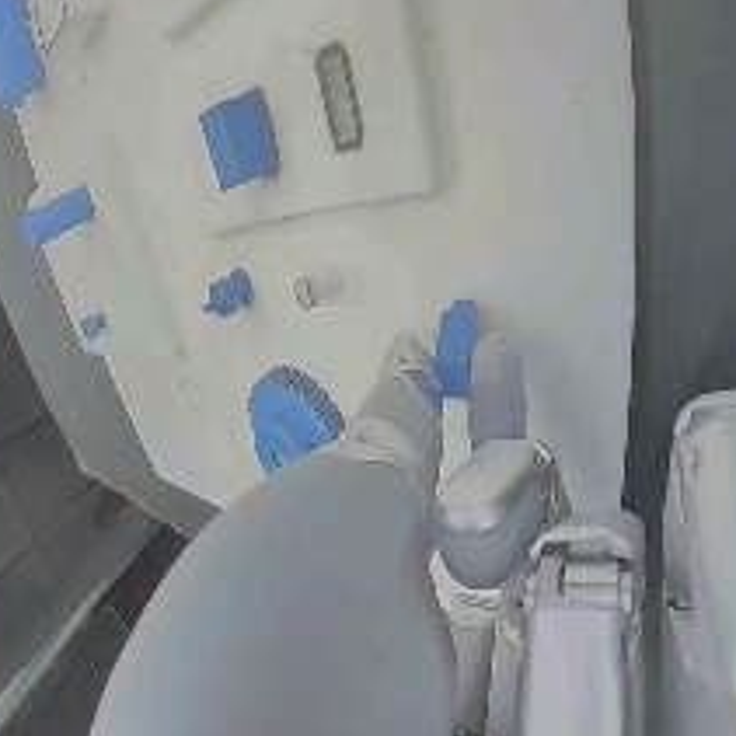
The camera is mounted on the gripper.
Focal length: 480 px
What is the distance between the camera and the peg at pixel <451, 347>? Answer: 127mm
Find the distance between the spot at <47, 535> and the camera. Answer: 1038mm
The peg at pixel <451, 347> and the spot at <350, 354>: distance? Answer: 63mm
Give me the depth of the spot at <350, 354>. Answer: 182mm
whats closer to the camera the spot at <33, 392> or the spot at <1, 284> Answer: The spot at <1, 284>
Distance between the spot at <1, 284> and the spot at <221, 130> please Answer: 571mm
Depth ordering question: the spot at <221, 130> in front of the spot at <95, 584> relative to the camera? Answer: Yes
How far away does the spot at <43, 197> sit from the point where this was shot? Answer: 280mm
